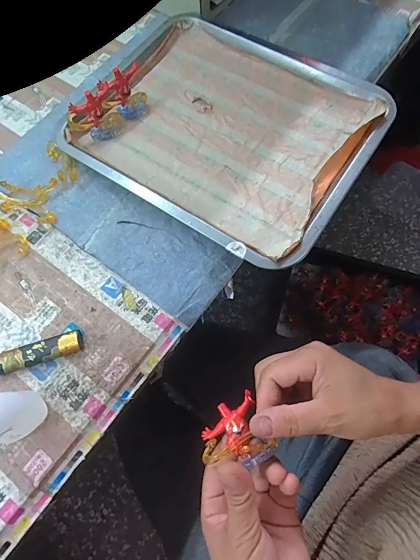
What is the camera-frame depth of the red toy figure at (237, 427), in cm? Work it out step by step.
Edge pixels: (248, 390), (205, 465)
Physical size across the line of sight ≈ 6.6 cm
Size in the image = √((248 - 205)² + (465 - 390)²) = 86 px
Focal length ≈ 350 px
Depth = focal length · physical size / size in the image = 350 · 6.6 / 86 = 26.9 cm
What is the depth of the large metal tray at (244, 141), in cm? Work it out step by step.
Edge pixels: (118, 63), (344, 198)
Physical size across the line of sight ≈ 29.5 cm
Size in the image = √((344 - 118)² + (198 - 63)²) = 263 px
Depth = focal length · physical size / size in the image = 350 · 29.5 / 263 = 39.3 cm
